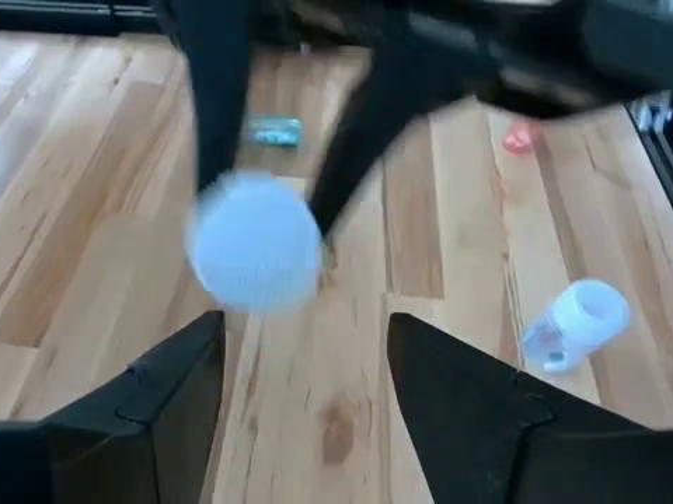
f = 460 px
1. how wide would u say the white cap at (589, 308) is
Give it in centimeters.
3.8 centimetres
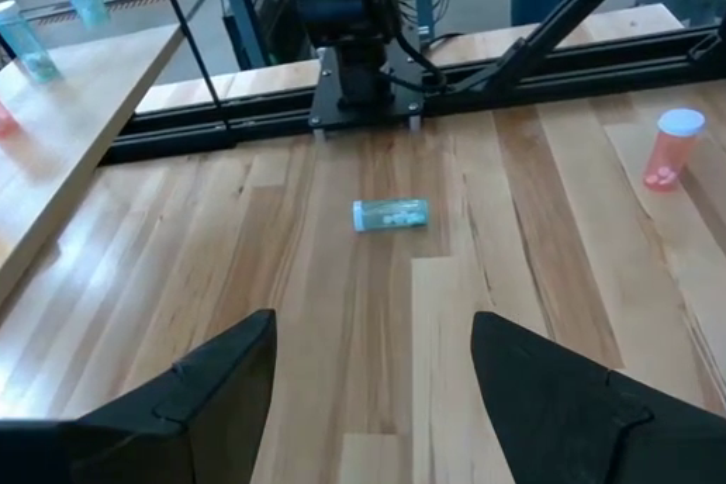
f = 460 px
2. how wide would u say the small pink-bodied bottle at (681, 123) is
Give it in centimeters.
2.7 centimetres
